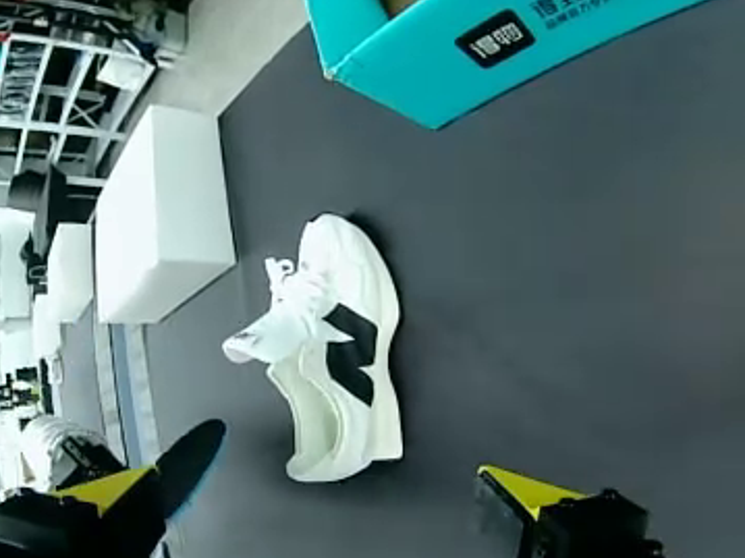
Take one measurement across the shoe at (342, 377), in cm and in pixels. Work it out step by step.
Actual span: about 24.9 cm
Edge pixels: (279, 260), (386, 460)
Apparent span = sqrt((386 - 279)^2 + (460 - 260)^2) = 227 px
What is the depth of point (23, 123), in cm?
302.0
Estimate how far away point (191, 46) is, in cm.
268.8
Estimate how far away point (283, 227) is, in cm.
60.9
